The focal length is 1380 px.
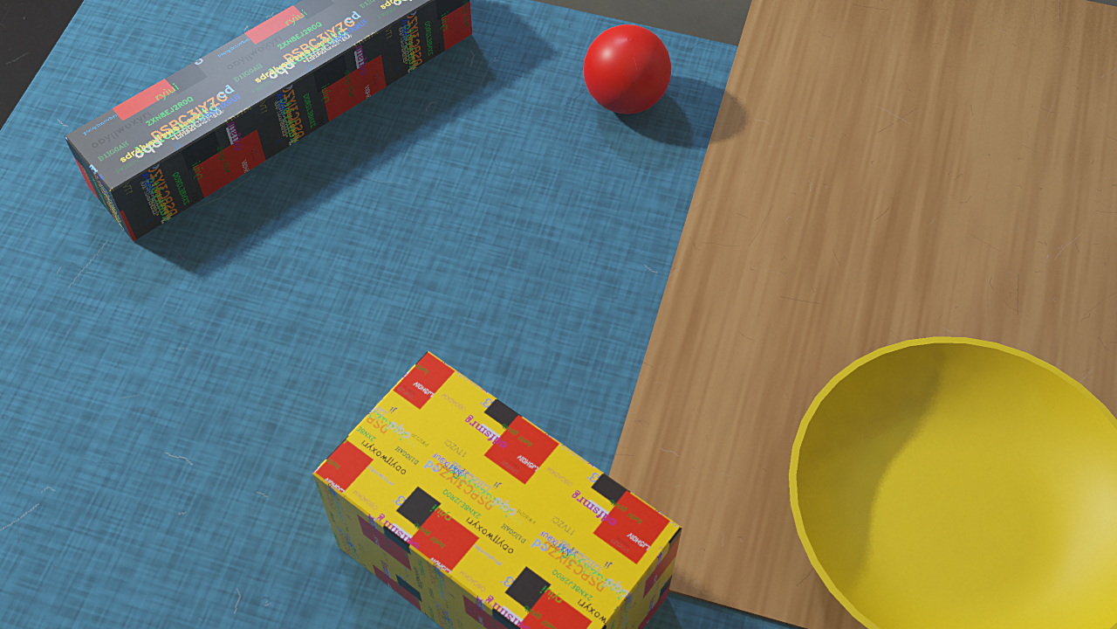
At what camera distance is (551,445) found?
1.683 feet

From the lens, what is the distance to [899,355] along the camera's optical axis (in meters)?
0.586

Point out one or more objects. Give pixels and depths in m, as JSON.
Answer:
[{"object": "box", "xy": [491, 514], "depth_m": 0.499}]

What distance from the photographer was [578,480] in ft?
1.659

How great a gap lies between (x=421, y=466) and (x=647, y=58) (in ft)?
0.819

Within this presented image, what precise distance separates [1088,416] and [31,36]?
1.332 meters

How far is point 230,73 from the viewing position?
0.649 m

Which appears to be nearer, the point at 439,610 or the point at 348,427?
the point at 439,610

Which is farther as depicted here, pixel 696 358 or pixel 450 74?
pixel 450 74

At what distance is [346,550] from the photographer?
564 mm

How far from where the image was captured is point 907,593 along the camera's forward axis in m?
0.553

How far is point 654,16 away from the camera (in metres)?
1.194

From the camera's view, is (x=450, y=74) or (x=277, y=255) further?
(x=450, y=74)

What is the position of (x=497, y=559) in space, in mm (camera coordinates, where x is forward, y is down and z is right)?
(490, 87, -22)

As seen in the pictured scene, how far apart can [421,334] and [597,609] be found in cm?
18.7

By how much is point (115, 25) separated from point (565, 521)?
39.3 cm

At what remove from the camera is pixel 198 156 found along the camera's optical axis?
0.637 metres

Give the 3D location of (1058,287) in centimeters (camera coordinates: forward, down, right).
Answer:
(63.4, -1.2, 23.0)
